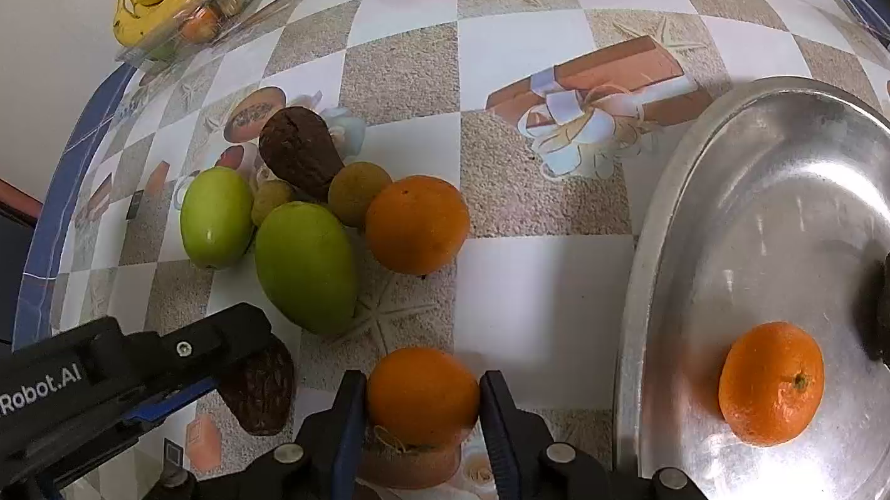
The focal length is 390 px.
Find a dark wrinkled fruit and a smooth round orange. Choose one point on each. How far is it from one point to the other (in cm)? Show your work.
Dark wrinkled fruit: at (259, 388), depth ≈ 12.8 cm
Smooth round orange: at (419, 218), depth ≈ 12.2 cm
Difference across the image ≈ 8.3 cm
Depth difference = 12.8 - 12.2 = 0.6 cm
Straight-line distance = sqrt(difference across the image^2 + depth difference^2) = sqrt(8.3^2 + 0.6^2) = 8.3 cm
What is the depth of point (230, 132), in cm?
21.3
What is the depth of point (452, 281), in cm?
14.2
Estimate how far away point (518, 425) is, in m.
0.089
